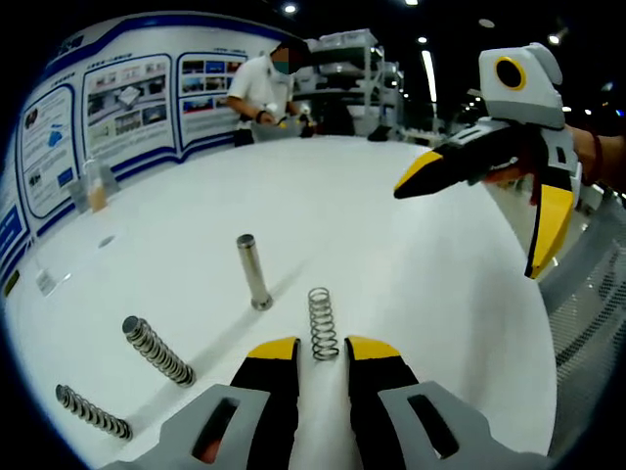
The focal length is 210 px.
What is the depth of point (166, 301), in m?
0.14
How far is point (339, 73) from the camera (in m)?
2.78
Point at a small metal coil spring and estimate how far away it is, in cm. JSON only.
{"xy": [325, 342], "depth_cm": 12.1}
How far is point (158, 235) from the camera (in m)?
0.24
